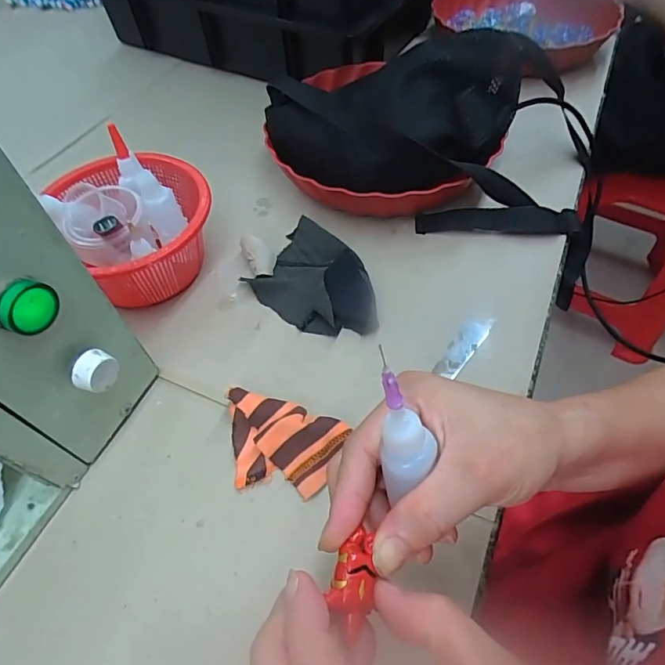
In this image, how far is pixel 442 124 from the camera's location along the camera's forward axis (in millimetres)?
425

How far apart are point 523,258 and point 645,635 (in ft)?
1.006

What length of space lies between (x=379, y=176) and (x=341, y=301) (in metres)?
0.140

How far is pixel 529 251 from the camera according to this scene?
1.441 ft

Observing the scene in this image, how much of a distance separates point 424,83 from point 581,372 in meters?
0.994

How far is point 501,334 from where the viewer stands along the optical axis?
38.3 cm

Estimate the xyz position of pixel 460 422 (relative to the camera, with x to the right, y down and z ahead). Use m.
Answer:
(0.056, 0.039, 0.202)

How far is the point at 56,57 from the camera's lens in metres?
0.761

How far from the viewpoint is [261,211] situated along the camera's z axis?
0.485 meters

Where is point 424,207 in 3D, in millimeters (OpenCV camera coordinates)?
(87, -118, 438)

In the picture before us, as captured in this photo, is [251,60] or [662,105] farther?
[662,105]

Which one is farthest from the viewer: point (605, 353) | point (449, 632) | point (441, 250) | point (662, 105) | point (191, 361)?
point (605, 353)

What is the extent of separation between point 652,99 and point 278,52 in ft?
1.963

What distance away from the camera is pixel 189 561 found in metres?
0.297

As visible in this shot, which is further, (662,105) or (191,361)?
(662,105)

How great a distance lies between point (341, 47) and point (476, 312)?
365 millimetres

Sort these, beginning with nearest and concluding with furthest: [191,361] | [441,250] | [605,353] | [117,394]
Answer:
[117,394] < [191,361] < [441,250] < [605,353]

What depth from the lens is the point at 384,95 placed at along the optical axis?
42.3 cm

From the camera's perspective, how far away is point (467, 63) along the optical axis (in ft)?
1.398

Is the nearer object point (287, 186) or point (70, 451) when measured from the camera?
point (70, 451)

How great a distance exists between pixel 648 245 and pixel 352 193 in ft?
4.635

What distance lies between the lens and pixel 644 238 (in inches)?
56.76

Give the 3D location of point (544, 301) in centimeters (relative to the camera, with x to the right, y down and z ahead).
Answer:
(18.5, -2.7, 40.4)
